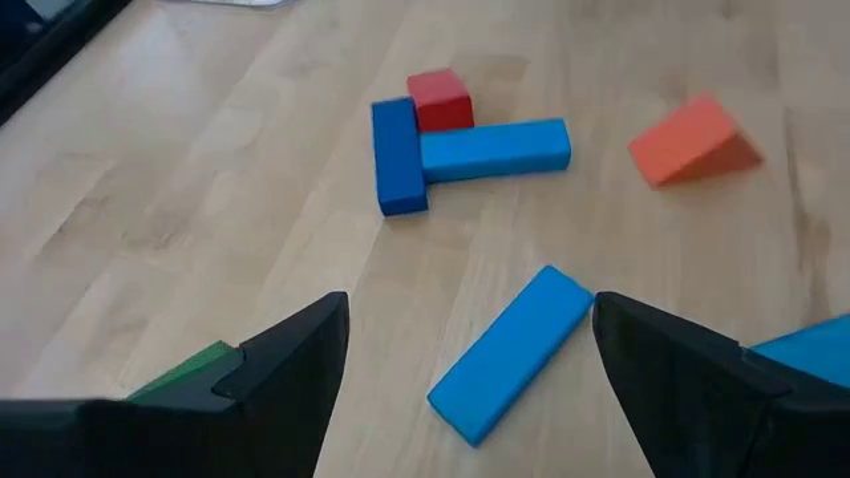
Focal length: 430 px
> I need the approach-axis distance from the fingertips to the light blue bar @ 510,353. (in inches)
1.8
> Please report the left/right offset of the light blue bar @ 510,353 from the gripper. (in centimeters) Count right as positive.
+2.2
